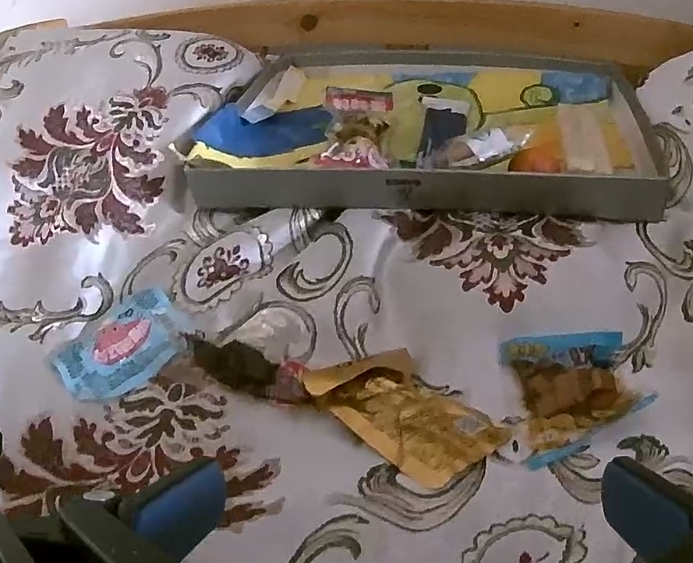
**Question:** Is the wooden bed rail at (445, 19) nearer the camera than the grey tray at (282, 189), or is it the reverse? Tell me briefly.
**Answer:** The grey tray.

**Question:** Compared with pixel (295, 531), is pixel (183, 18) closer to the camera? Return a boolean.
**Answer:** false

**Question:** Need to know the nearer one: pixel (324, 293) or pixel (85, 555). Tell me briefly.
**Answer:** Pixel (85, 555), by the look of it.

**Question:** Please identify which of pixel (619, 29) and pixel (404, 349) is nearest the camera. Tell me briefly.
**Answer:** Pixel (404, 349) is in front.

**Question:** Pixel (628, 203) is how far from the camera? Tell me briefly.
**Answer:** Close to 35.9 cm.

